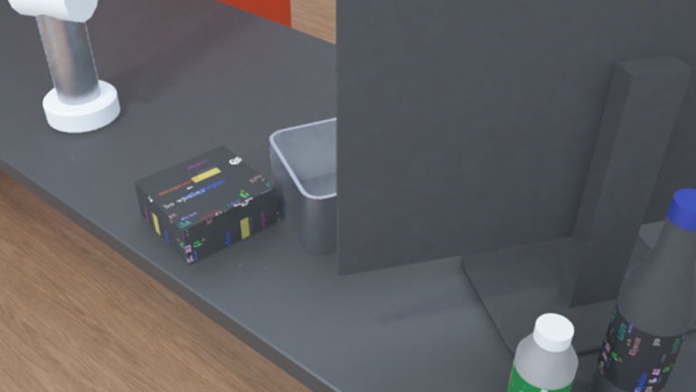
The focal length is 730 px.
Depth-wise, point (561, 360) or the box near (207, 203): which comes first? point (561, 360)
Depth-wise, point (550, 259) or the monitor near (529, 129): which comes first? monitor near (529, 129)
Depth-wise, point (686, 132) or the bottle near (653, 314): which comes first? bottle near (653, 314)
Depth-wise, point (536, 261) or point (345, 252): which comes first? point (345, 252)
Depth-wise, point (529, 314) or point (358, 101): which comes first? point (358, 101)
